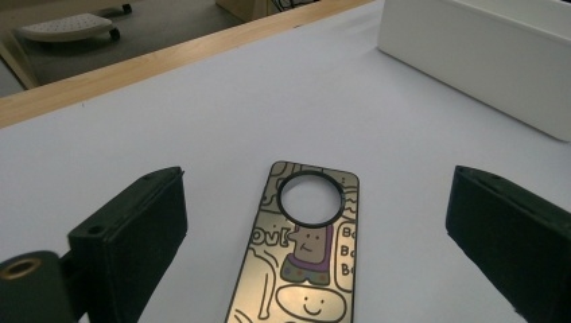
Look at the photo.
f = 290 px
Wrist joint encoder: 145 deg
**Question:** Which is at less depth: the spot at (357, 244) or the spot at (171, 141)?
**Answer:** the spot at (357, 244)

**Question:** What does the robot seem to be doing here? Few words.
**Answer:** Reaching to pick up the decorated flat plate

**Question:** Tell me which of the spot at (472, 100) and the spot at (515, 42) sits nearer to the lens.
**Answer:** the spot at (515, 42)

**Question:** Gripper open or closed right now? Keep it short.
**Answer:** Open, fingers apart

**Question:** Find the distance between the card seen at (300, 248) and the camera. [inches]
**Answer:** approximately 8.3 in

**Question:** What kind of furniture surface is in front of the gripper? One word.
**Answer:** Table

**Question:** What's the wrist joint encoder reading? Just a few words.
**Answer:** 145 deg

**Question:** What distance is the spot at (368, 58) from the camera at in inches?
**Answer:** approximately 16.0 in

